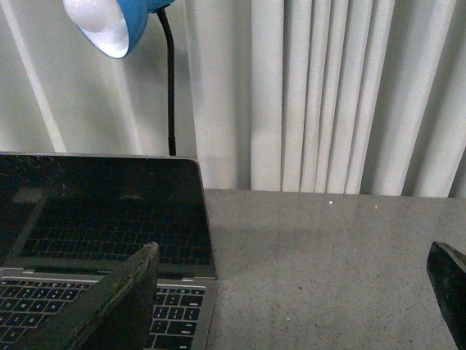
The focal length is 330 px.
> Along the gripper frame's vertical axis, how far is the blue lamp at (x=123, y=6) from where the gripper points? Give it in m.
0.057m up
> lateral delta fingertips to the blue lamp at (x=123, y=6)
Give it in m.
0.154m left
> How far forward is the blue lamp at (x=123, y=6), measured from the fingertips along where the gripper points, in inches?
Around 12.0in
